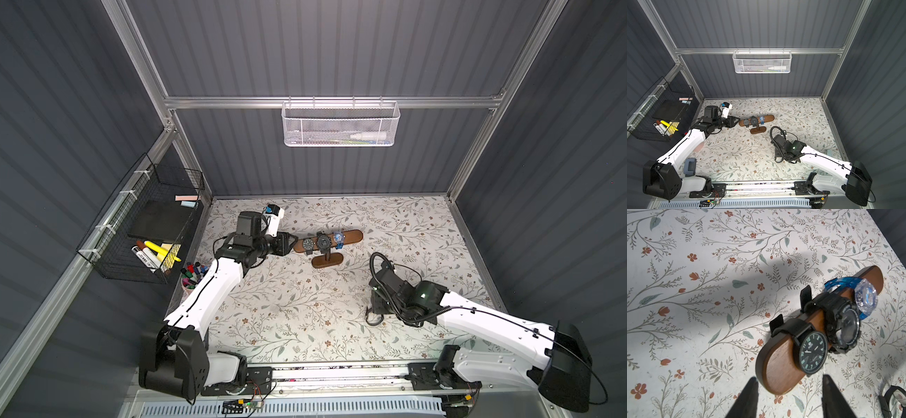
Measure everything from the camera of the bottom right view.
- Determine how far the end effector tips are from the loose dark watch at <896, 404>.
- Looks like 40.5 centimetres.
